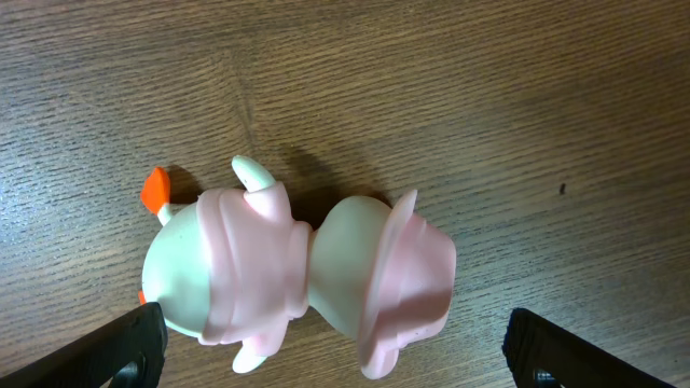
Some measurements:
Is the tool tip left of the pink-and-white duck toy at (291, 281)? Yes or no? No
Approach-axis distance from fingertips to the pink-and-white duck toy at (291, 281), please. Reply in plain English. To be level with the pink-and-white duck toy at (291, 281), the gripper must still advance 2.1cm.
